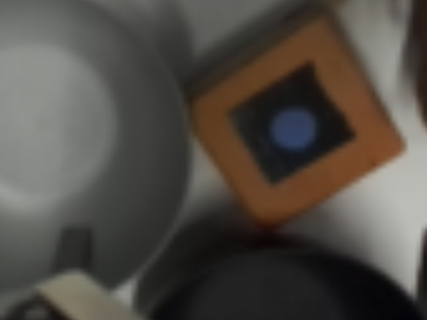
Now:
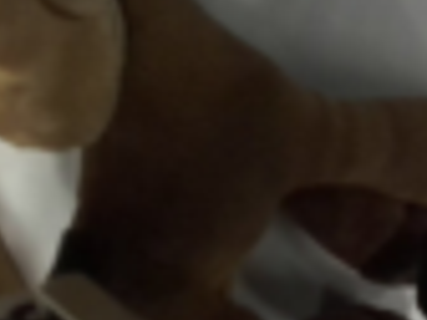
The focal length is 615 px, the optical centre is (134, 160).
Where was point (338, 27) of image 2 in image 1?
out of view
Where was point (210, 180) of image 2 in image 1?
out of view
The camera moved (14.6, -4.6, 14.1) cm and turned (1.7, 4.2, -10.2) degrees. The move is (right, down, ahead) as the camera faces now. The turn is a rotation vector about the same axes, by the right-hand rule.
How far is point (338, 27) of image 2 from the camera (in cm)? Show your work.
Match in image 1: out of view, so can't triangulate
Depth ≈ 18.8 cm
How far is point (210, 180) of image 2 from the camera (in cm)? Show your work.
Match in image 1: out of view, so can't triangulate
Depth ≈ 14.9 cm
